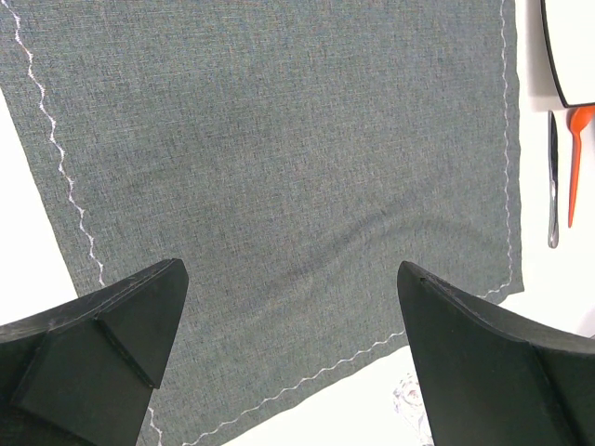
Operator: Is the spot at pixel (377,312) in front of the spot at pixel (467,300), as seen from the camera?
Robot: No.
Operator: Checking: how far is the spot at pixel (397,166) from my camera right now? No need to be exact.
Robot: Around 15 inches.
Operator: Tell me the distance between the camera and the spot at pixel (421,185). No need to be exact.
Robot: Around 16 inches.
